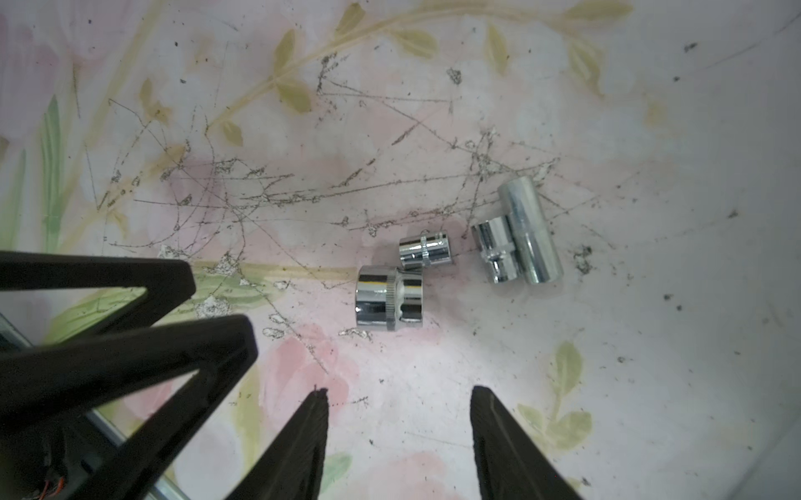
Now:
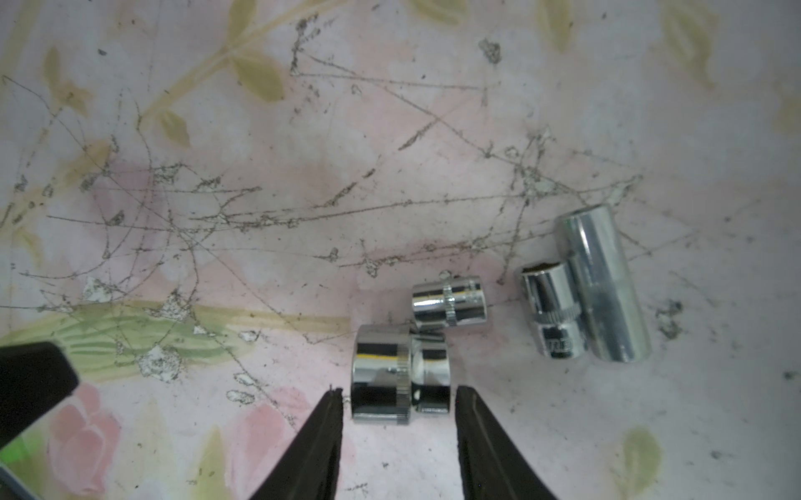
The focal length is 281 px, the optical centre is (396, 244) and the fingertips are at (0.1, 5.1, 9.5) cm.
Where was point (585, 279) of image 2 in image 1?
[517, 228]
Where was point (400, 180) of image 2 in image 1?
[393, 166]
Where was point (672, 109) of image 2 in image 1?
[577, 112]
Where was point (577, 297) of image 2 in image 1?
[511, 239]
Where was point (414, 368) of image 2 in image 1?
[398, 291]
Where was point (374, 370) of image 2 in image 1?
[370, 291]
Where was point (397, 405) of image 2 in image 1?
[386, 316]
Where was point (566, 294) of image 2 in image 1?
[502, 236]
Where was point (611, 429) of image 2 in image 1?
[546, 344]
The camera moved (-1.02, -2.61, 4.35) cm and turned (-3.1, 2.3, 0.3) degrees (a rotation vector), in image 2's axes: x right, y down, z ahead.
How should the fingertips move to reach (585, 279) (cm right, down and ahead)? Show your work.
Same point in image 1: (517, 228)
Lens distortion: small
Without the rotation = (517, 228) rotated by (3.1, -2.3, -0.3) degrees = (504, 212)
Shift in x = 504 - 585 = -81 px
Pixels from centre = 504 - 396 = 108 px
Depth = (focal length × move right - pixels from centre × move ahead) / shift = (281 × (-1.02) - 108 × 4.35) / (-81) = (-286.62 - 469.8) / (-81) = -756.42 / (-81) = 9.3 cm
Right of the camera = (x - centre x) × depth / focal length = (585 - 396) × 9.3 / 281 = 6.3 cm
Down from the camera = (y - centre y) × depth / focal length = (279 - 244) × 9.3 / 281 = 1.2 cm
Offset = (right, down, depth) - fingertips = (6.3, 1.2, 9.3) - (0.1, 5.1, 9.5) = (6.2, -3.9, -0.2) cm
Would closing now pinch that exact spot? no
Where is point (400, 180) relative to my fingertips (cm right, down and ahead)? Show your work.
Same point in image 1: (393, 166)
Lens distortion: small, but non-square pixels can throw off triangulation
Depth by eye ≈ 11.5 cm
Right of the camera ≈ 0.2 cm
Down from the camera ≈ -2.4 cm
Offset = (right, down, depth) - fingertips = (0.2, -2.4, 11.5) - (0.1, 5.1, 9.5) = (0.1, -7.5, 2.0) cm
Would closing now pinch that exact spot? no
